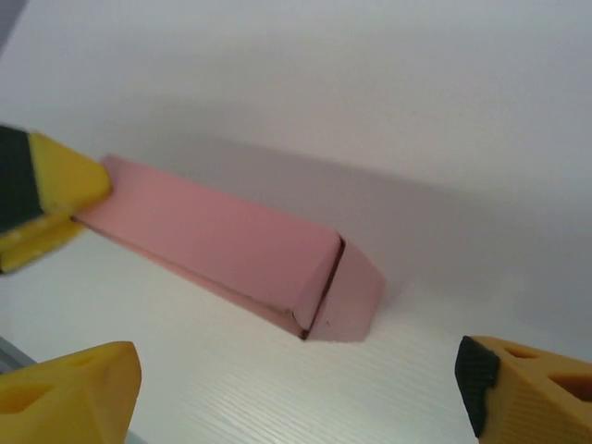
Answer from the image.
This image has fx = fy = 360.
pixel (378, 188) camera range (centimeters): 23.6
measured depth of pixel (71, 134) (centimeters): 36.6
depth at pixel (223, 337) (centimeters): 24.5
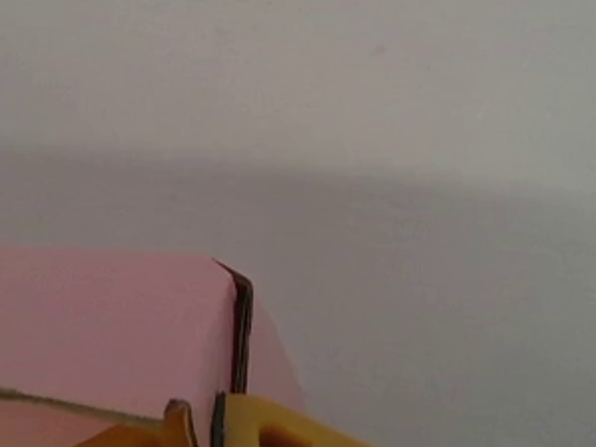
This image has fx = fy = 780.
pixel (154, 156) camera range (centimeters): 21.6
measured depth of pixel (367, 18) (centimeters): 22.7
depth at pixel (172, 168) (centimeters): 21.4
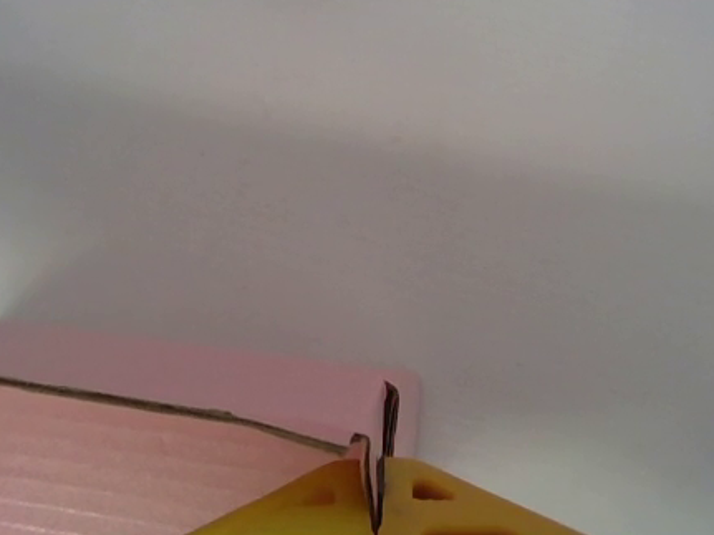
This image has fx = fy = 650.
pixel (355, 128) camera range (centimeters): 22.1
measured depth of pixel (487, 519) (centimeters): 7.4
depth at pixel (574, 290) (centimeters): 20.2
